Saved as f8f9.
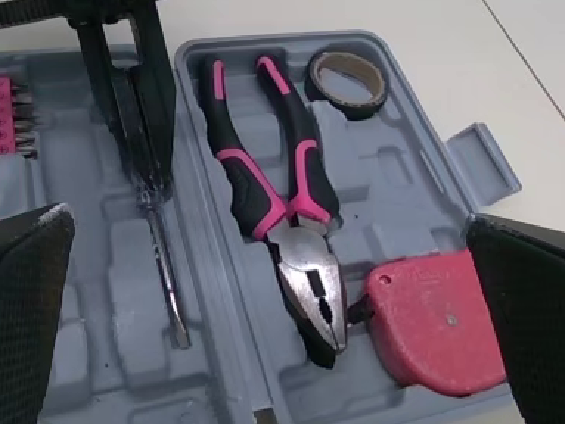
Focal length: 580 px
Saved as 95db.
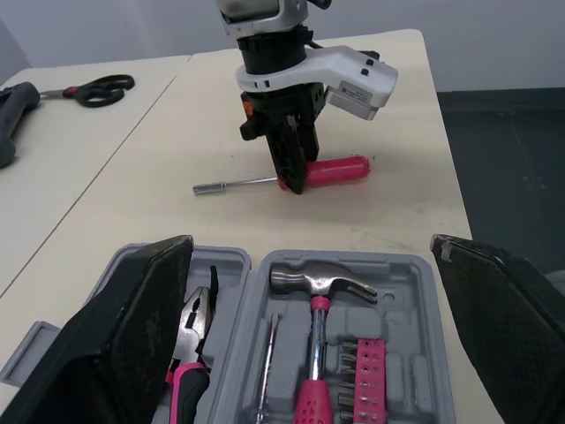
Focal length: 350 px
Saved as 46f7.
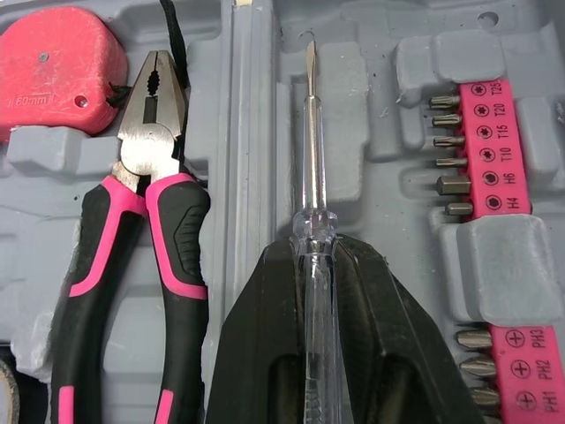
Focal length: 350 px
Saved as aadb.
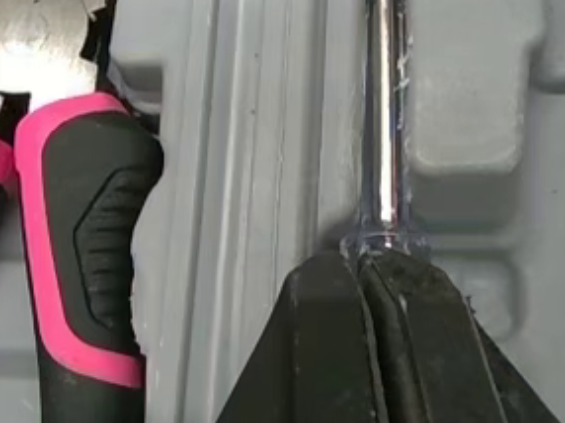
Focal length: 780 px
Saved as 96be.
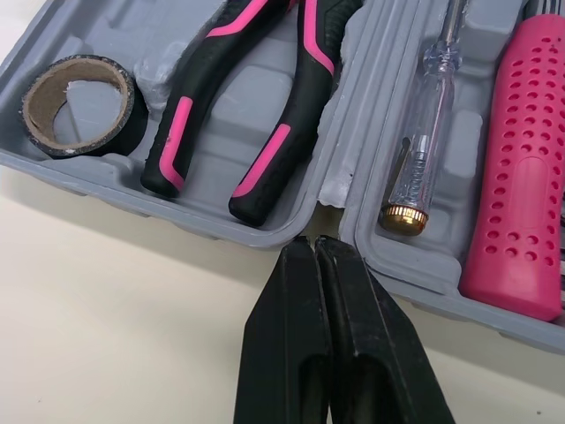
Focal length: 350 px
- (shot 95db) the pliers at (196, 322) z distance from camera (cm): 23.4
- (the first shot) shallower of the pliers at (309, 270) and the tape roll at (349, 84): pliers
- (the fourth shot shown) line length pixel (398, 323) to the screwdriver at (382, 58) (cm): 5.2
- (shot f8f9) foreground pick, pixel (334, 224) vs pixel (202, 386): pixel (202, 386)
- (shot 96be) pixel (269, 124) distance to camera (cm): 12.3
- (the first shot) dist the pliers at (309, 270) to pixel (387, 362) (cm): 4.7
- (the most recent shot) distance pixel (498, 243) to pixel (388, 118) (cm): 4.9
